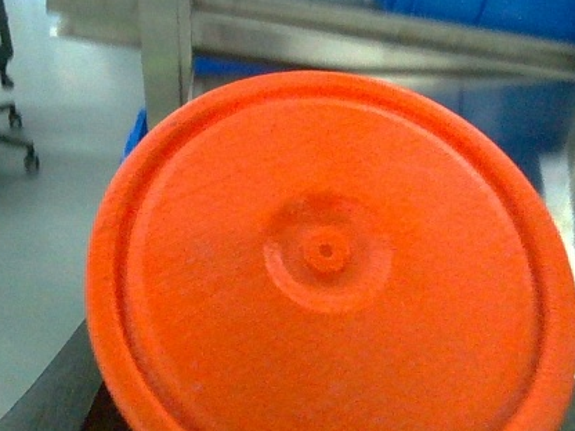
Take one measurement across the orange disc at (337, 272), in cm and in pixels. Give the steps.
Physical size ≈ 5.5 cm
Opposite edges: (89, 272), (570, 272)
Size in the image = 570 - 89 = 481 px
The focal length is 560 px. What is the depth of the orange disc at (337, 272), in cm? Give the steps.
Depth = focal length * physical size / size in the image = 560 * 5.5 / 481 = 6.4 cm
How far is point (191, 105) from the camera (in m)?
0.066
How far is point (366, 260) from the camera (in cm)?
6.4
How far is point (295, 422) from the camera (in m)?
0.061
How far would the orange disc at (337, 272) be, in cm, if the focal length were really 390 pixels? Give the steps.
Depth = focal length * physical size / size in the image = 390 * 5.5 / 481 = 4.5 cm
